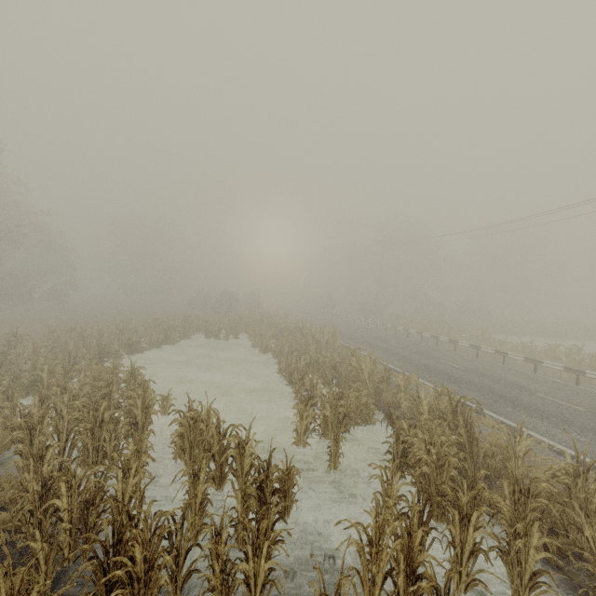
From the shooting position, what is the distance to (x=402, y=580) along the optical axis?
3.83 metres

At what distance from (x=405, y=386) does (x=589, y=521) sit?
674cm

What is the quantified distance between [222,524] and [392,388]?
10.9 metres

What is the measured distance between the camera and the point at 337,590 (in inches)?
123

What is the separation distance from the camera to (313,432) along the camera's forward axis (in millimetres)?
10820

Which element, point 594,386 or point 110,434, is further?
point 594,386

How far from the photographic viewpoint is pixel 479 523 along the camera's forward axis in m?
4.81

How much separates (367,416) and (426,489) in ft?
12.3

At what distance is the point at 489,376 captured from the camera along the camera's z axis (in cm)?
1523

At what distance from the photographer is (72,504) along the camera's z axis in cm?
491

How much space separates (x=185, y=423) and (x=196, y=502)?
2.58 m

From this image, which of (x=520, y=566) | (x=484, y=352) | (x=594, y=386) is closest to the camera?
(x=520, y=566)

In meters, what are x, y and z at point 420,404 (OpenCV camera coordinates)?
(3.67, 3.20, 8.94)

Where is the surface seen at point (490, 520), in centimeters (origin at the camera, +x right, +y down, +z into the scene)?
(327, 377, 506)

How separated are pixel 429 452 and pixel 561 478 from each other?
2.28 m

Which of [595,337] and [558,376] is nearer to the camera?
[558,376]

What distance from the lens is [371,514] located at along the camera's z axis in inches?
206

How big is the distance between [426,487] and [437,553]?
1.33m

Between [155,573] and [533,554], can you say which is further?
[533,554]

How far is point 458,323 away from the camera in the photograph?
110ft

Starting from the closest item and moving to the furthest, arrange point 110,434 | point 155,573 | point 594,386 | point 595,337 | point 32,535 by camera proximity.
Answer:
point 155,573, point 32,535, point 110,434, point 594,386, point 595,337
